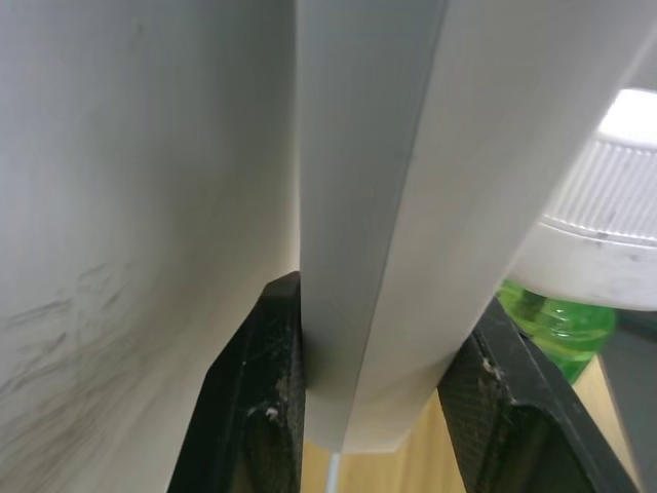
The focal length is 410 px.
Prompt: what's the real distance the point at (114, 309) to the point at (398, 181)
Response: 60 millimeters

Prompt: Report the depth value at the point at (348, 304).
Response: 61 millimeters

Prompt: The point at (38, 448) is how far from the camera?
Response: 72 millimeters

